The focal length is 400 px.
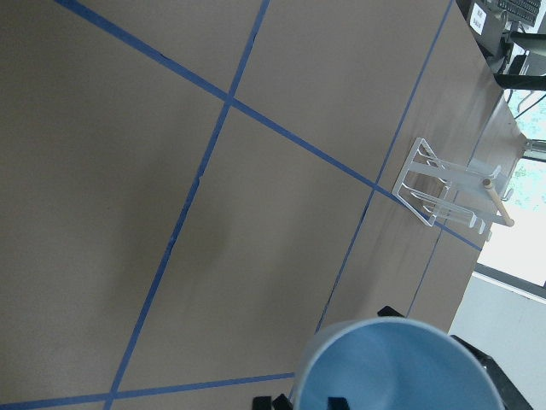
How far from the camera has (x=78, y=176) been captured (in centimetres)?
39.2

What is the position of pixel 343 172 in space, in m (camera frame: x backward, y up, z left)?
(-0.689, 0.060, -0.121)

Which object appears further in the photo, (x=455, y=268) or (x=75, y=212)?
(x=455, y=268)

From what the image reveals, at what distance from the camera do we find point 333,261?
0.74m

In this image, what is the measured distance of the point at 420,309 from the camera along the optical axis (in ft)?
3.67

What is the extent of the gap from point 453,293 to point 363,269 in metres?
0.60

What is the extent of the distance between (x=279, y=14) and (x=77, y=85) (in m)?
0.27

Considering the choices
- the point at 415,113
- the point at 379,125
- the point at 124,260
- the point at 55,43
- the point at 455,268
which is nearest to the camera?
the point at 55,43

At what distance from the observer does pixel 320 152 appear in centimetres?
63.1

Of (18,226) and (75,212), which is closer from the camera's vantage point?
(18,226)

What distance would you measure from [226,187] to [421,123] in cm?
49.7

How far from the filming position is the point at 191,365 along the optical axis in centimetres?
57.1

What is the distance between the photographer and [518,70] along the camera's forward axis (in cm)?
127.3

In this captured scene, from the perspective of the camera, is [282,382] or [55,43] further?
[282,382]

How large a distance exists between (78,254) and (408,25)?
638 mm

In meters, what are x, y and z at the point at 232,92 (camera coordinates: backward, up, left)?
(-0.487, 0.141, 0.050)

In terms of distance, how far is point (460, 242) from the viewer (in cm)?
118.4

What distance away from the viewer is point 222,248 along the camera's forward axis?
0.55 meters

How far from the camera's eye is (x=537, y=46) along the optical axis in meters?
0.94

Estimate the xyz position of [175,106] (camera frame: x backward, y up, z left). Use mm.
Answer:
(-440, 112, 109)

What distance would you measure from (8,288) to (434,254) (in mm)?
983

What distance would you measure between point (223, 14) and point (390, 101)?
15.23 inches

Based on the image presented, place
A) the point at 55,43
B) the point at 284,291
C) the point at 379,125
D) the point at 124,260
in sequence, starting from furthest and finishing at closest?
the point at 379,125, the point at 284,291, the point at 124,260, the point at 55,43
